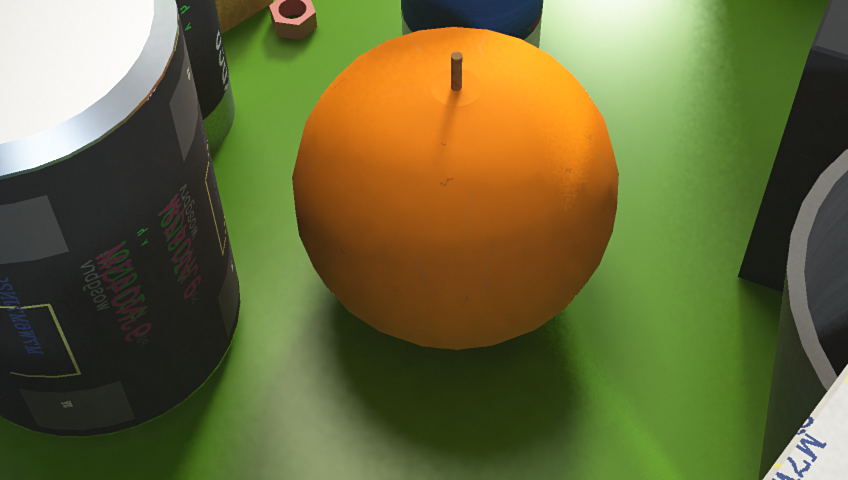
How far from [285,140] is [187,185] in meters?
0.103

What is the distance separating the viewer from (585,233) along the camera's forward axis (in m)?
0.305

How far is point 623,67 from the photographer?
40.2cm

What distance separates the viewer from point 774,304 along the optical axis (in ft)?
1.154

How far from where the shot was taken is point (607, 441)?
1.079 ft

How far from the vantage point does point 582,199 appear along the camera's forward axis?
0.989ft

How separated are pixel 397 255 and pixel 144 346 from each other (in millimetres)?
63

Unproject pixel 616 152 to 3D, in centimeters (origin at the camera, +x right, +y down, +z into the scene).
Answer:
(5.6, -2.5, 38.3)

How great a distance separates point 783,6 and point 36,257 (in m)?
0.255

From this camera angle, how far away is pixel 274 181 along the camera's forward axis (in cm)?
37.8

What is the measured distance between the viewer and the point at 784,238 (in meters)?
0.336

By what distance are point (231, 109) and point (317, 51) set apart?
0.120 ft

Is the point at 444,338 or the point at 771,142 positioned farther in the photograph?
the point at 771,142

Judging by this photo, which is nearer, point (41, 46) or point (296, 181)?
point (41, 46)

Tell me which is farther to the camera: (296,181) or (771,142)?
(771,142)

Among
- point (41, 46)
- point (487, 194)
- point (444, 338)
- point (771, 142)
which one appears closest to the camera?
point (41, 46)

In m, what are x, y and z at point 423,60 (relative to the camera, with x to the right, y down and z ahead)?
(0.000, -0.041, 0.306)

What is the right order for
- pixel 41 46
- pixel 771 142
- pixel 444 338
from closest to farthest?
pixel 41 46, pixel 444 338, pixel 771 142

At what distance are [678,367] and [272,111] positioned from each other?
141 mm

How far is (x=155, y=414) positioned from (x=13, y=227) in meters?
0.085

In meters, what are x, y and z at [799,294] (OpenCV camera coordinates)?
(0.065, 0.009, 0.229)

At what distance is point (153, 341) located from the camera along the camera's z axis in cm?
30.6

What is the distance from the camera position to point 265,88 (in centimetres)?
39.9
